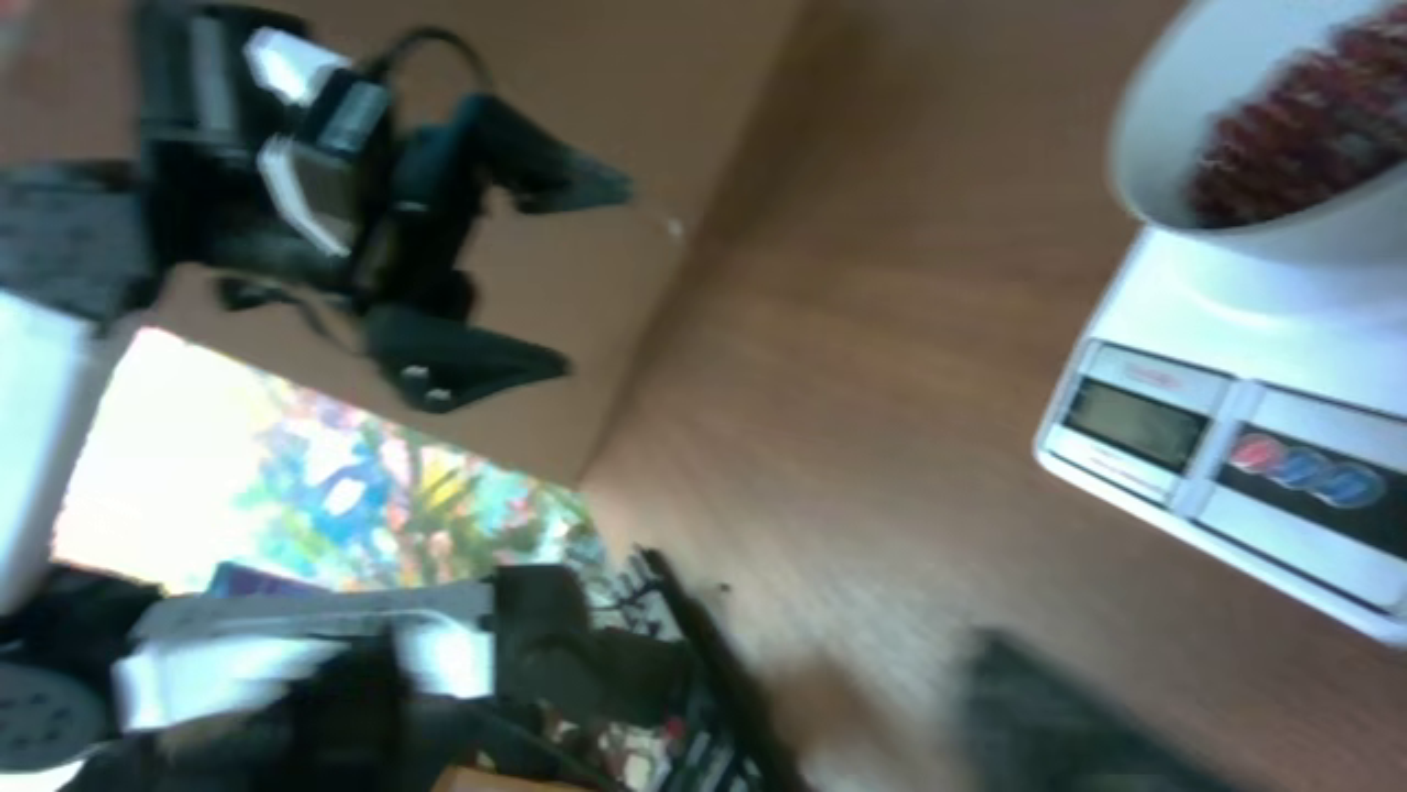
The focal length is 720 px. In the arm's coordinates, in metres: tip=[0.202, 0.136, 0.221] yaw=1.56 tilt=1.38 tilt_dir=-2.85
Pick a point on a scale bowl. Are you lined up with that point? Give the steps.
Scale bowl: at (1223, 51)
Going straight down, the gripper lands: below the picture
Error right in the picture ~ 0.101 m
Error up in the picture ~ 0.236 m
Picture right, in the arm's axes = (cos(yaw), sin(yaw)) = (cos(1.56), sin(1.56)) = (0.011, 1.000)
Picture up, in the arm's axes = (-sin(yaw), cos(yaw)) = (-1.000, 0.011)
Move = error right * picture right + error up * picture up = 0.101 * (0.011, 1.000) + 0.236 * (-1.000, 0.011) = (-0.235, 0.104) m
New position = tip + move = (0.202, 0.136) + (-0.235, 0.104) = (-0.033, 0.240) m
Length of the move = sqrt((-0.235)**2 + 0.104**2) = 0.257 m
Lined up (within 0.02 m)? 0.257 >= 0.02, so no
